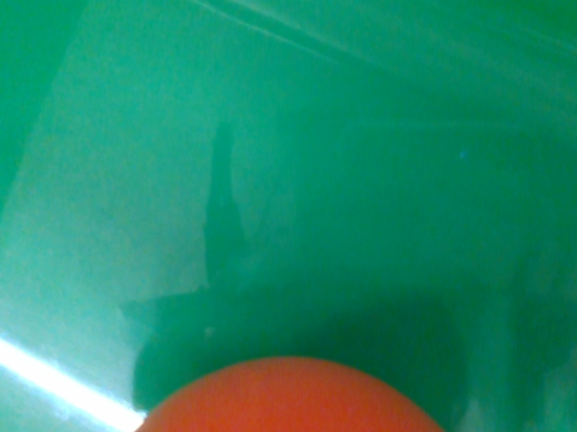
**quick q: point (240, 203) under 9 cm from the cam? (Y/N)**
N

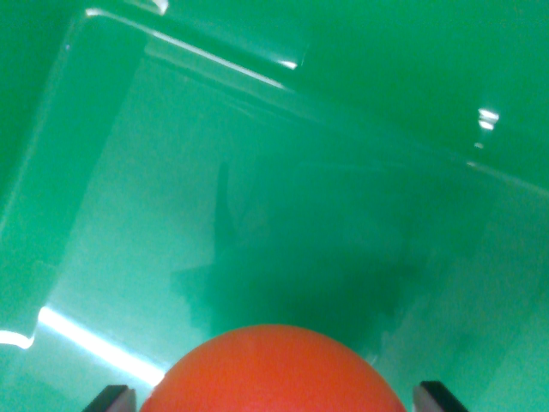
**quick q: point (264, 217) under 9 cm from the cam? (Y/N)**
N

